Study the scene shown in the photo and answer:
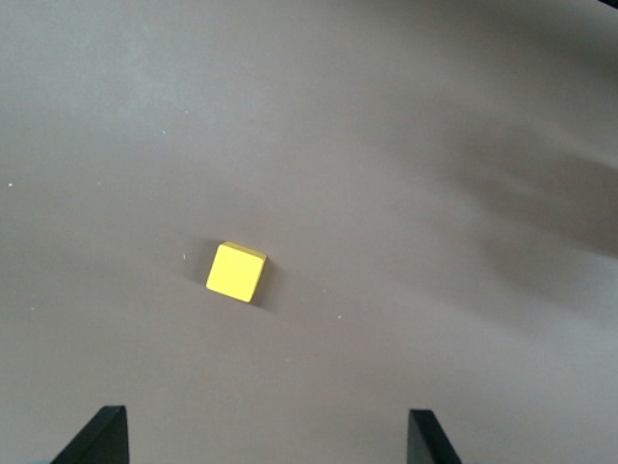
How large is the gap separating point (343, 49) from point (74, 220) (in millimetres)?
366

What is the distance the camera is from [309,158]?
546 millimetres

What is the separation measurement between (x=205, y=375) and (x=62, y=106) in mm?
355

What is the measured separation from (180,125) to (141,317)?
9.06 inches

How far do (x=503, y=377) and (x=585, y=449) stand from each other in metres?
0.14

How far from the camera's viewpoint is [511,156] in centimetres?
54.1

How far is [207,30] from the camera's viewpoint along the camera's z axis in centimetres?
54.0

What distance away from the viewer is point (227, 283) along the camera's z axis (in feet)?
1.66

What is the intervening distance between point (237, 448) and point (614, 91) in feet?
1.97

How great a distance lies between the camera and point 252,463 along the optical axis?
1.869 feet

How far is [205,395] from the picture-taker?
0.57m

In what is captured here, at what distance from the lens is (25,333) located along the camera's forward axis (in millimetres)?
565

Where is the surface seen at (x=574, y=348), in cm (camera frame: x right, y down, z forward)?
(31.0, 13.7, 55.3)

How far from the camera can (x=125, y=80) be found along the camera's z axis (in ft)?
1.79

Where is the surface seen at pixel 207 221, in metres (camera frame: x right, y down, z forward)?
(-0.117, -0.012, 0.552)

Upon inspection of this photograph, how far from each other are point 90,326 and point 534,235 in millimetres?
531

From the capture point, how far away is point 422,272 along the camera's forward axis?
0.55m

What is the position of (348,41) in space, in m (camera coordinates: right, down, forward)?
(0.044, -0.212, 0.537)
